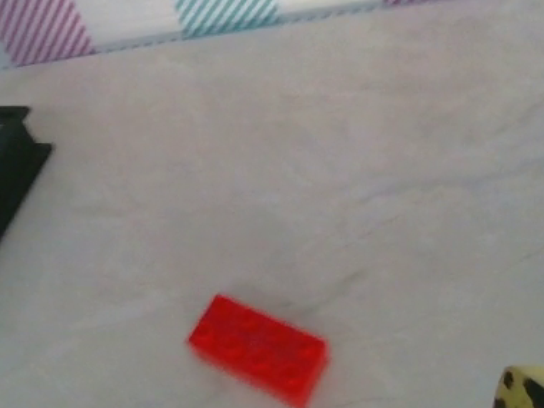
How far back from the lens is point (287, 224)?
~34.2 centimetres

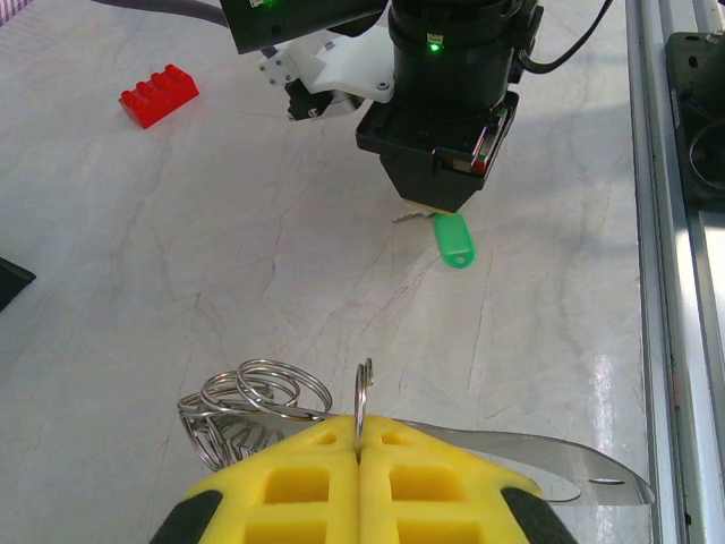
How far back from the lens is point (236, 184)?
~35.8 centimetres

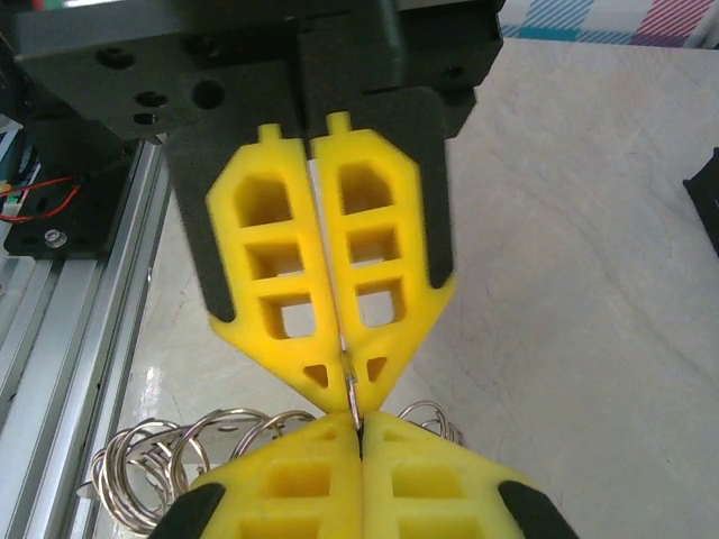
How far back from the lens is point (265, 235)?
~8.5 centimetres

